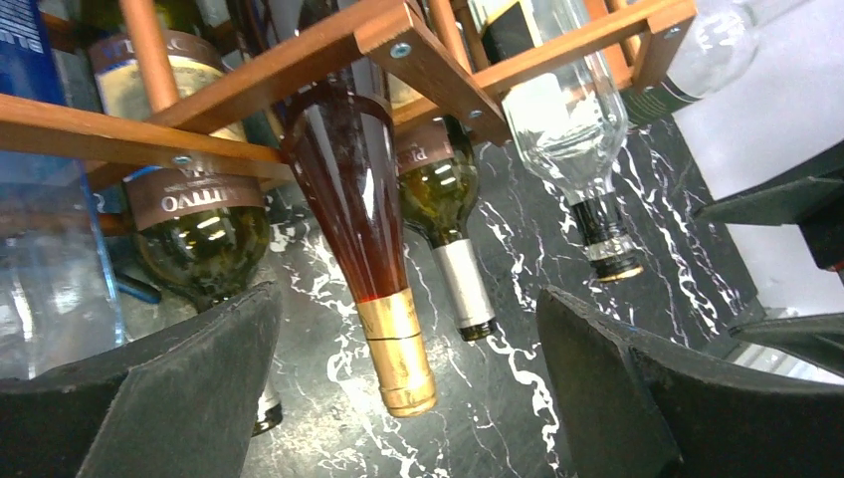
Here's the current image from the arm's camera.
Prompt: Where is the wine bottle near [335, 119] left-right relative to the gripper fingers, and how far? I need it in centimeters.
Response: left 3.5 centimeters

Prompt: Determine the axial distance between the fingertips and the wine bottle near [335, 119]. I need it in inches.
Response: around 3.7 inches

